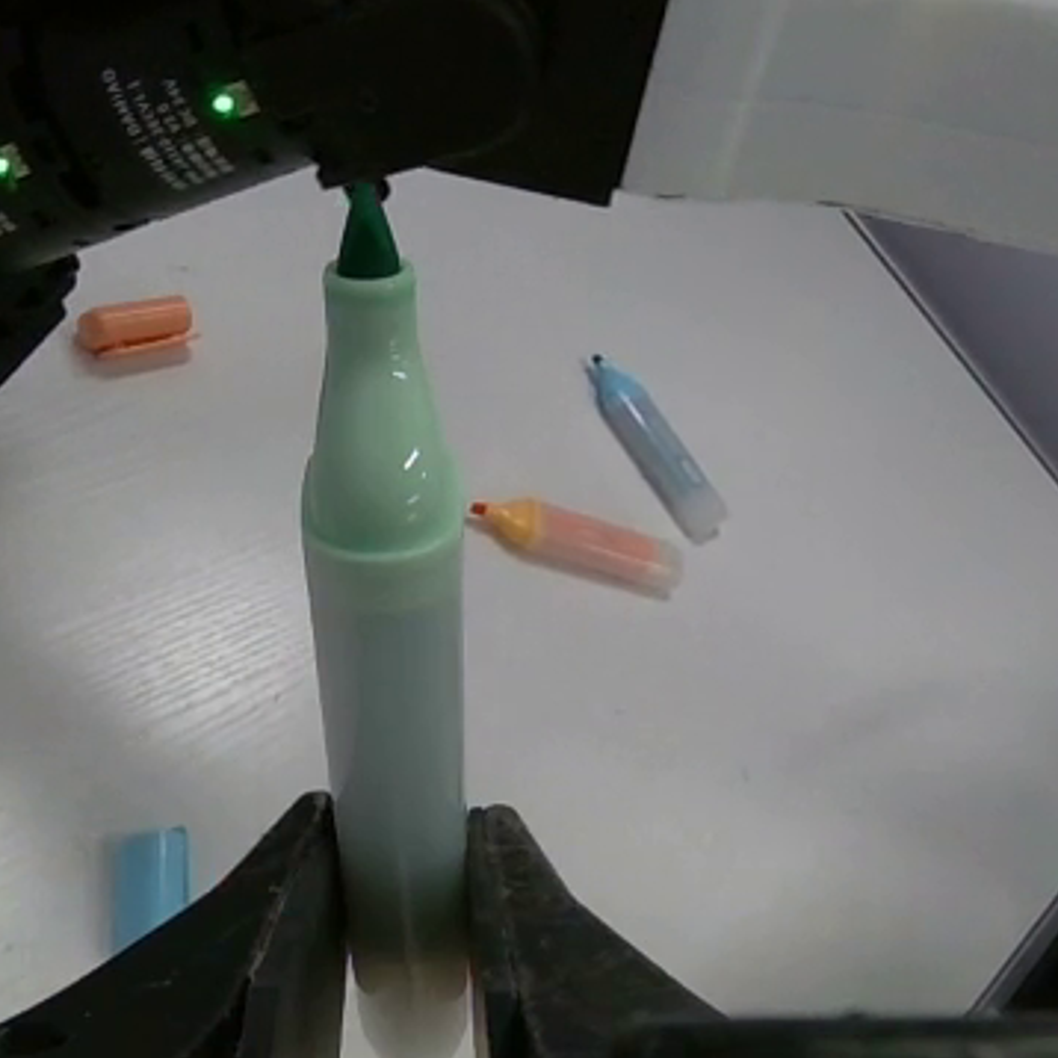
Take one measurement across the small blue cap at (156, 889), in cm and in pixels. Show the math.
Physical size ~ 2.3 cm
Endpoints: (114, 891), (188, 889)
Apparent size = sqrt((188 - 114)**2 + (891 - 889)**2) = 74 px
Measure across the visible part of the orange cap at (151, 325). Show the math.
Physical size ~ 4.5 cm
Endpoints: (77, 336), (194, 319)
Apparent size = sqrt((194 - 77)**2 + (336 - 319)**2) = 118 px
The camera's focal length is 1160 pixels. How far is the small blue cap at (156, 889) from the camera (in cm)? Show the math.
Depth = focal length * physical size / apparent size = 1160 * 2.3 / 74 = 36.1 cm
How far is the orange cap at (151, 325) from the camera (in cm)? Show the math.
Depth = focal length * physical size / apparent size = 1160 * 4.5 / 118 = 44.2 cm
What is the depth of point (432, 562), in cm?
10.0
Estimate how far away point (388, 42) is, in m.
0.21
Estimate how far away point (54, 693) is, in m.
0.39
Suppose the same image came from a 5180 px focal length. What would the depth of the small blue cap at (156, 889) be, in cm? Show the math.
Depth = focal length * physical size / apparent size = 5180 * 2.3 / 74 = 161.0 cm
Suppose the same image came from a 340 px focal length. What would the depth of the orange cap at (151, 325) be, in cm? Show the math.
Depth = focal length * physical size / apparent size = 340 * 4.5 / 118 = 13.0 cm
